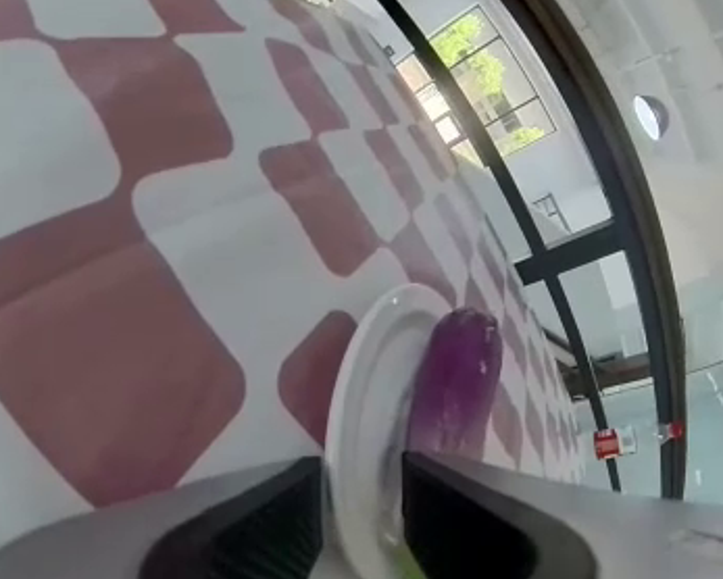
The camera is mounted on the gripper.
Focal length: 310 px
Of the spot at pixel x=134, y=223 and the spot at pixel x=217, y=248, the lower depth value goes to the spot at pixel x=134, y=223.
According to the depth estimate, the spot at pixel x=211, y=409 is 9.6 centimetres from the camera.
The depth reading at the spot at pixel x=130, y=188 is 9.8 centimetres.
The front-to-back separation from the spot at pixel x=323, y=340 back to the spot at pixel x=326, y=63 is 12.3 centimetres.
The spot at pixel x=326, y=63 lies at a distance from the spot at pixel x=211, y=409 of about 31.4 centimetres.
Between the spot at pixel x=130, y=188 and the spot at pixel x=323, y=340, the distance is 10.4 centimetres.
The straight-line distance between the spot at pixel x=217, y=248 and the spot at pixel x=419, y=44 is 64.7 centimetres.
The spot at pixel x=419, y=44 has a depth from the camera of 53.4 centimetres.
